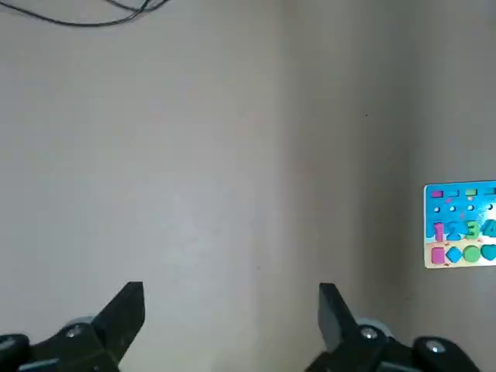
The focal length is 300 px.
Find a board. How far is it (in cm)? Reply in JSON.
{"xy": [459, 208], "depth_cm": 61.5}
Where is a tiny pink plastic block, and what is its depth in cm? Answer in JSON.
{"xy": [438, 251], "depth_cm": 62.4}
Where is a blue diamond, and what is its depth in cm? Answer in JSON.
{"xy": [453, 255], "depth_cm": 62.4}
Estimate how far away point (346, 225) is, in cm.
62.6
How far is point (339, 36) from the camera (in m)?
0.59
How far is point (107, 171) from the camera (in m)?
0.62
